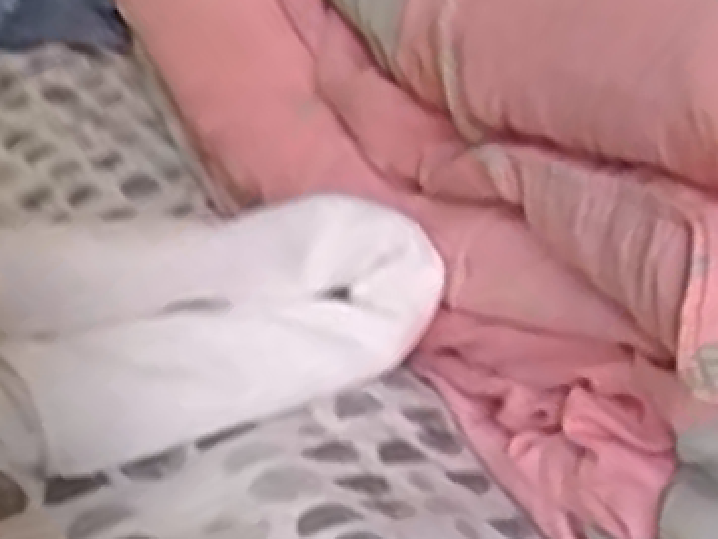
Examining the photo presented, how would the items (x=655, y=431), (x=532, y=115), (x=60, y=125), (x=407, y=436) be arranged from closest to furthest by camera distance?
(x=655, y=431) < (x=532, y=115) < (x=407, y=436) < (x=60, y=125)

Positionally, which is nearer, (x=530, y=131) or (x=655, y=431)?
(x=655, y=431)

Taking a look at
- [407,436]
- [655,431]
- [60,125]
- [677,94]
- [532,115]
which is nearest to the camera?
[677,94]

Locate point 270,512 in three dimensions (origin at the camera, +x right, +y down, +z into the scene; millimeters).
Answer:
(-26, 73, 400)

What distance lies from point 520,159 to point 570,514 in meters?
0.116

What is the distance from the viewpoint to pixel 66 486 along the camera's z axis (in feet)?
1.347

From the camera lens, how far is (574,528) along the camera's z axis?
41.4 centimetres

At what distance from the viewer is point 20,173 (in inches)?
28.51

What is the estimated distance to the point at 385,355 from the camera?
46.4 centimetres

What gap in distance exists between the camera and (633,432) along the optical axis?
38.5 centimetres

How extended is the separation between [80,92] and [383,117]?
28.6 cm

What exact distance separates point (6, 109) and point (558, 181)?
45.3cm

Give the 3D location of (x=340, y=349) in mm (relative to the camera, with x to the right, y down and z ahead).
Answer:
(-6, 28, 456)

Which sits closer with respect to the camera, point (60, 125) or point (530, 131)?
point (530, 131)

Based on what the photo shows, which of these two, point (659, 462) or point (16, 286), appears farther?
point (16, 286)

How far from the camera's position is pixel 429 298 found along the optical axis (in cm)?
47.8

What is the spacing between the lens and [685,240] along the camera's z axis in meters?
0.325

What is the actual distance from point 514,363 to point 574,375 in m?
0.035

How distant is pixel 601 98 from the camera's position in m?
0.374

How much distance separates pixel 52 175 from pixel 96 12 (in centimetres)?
18.6

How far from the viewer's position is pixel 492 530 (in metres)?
0.429

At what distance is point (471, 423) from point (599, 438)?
0.096m

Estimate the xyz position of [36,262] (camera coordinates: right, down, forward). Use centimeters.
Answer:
(-10.5, -0.3, 43.6)
